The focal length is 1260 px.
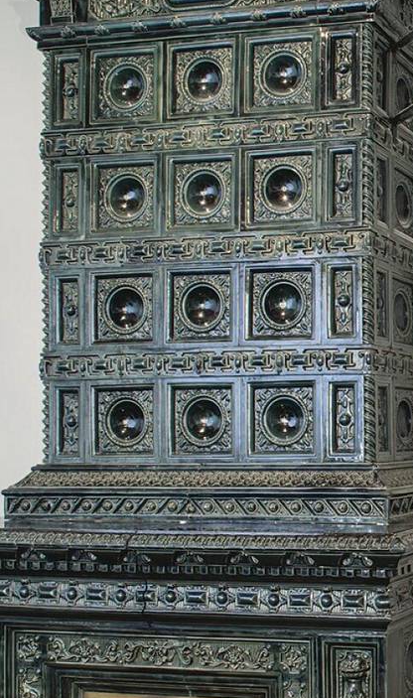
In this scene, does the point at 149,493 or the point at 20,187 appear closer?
the point at 149,493

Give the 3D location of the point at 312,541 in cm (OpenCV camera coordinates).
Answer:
(23, 41, 269)

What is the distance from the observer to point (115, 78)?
3.21m

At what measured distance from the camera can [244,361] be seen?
302cm

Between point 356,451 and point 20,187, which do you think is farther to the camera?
point 20,187

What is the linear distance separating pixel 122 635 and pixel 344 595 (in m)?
0.55

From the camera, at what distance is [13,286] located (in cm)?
368

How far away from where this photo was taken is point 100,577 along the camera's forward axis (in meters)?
2.88

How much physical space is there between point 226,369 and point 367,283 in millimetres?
393

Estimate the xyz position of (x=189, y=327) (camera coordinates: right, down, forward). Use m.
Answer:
(-0.04, -0.05, 3.08)

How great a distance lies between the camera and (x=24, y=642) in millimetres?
2975

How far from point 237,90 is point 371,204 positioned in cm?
44

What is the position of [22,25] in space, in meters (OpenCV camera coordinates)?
(-0.54, -0.95, 3.73)

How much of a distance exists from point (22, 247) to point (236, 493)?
117 cm

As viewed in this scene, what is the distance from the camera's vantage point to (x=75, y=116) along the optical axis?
3.21 metres

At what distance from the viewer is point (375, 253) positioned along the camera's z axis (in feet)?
9.91

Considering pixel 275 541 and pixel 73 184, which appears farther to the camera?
pixel 73 184

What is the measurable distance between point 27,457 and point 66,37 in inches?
47.1

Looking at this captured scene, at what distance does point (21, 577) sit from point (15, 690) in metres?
0.28

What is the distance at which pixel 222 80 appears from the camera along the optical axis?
3132mm

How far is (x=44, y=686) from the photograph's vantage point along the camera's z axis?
296cm
